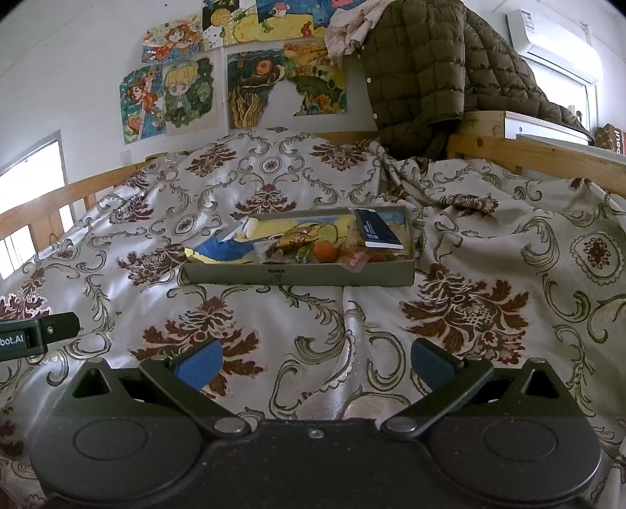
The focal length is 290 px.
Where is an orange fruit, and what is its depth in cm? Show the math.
Pixel: (324, 251)
Edge pixels: (313, 251), (337, 251)
Apparent size = 337 − 313 = 24 px
Real size ≈ 3.3 cm
Distance = focal length × real size ÷ apparent size = 290 × 3.3 ÷ 24 = 39.9 cm
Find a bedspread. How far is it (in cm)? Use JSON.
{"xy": [520, 262], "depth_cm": 29.6}
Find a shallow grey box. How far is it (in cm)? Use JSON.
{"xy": [398, 273], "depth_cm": 36.4}
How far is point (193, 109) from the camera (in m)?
1.108
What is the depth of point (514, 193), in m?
0.444
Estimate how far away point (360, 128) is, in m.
1.214
